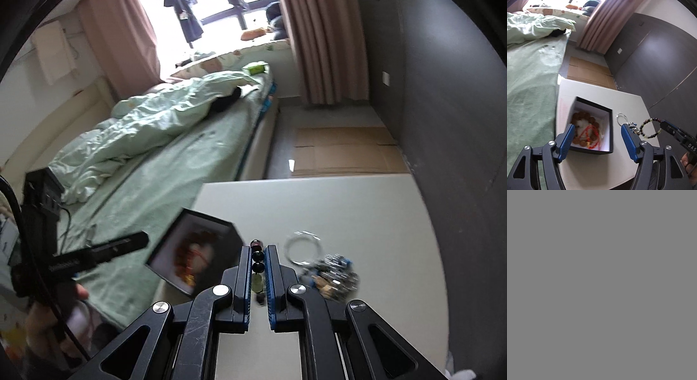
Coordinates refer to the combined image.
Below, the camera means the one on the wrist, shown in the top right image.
Straight-line distance, the counter at pixel <596, 168> to the box at pixel <611, 128> (inches)? Digits only. Answer: 4
Depth to the box at pixel <611, 128>, please. Report lengths in inches. Digits only. Answer: 8
If I'm looking through this camera, how far away is the spot at <554, 128> (inches)? Digits only. Answer: 8
Which is the far one, the counter at pixel <596, 168> or the spot at <543, 148>? Answer: counter at pixel <596, 168>
How far from the camera would you say the spot at <543, 105> is (inches)? Digits only. Answer: 8
Which is the more faraway one, the spot at <581, 73> or the spot at <658, 134>? Answer: spot at <581, 73>
how much farther is the spot at <611, 34> compared to the spot at <593, 128>
Report lengths in inches. Digits only. Answer: 44
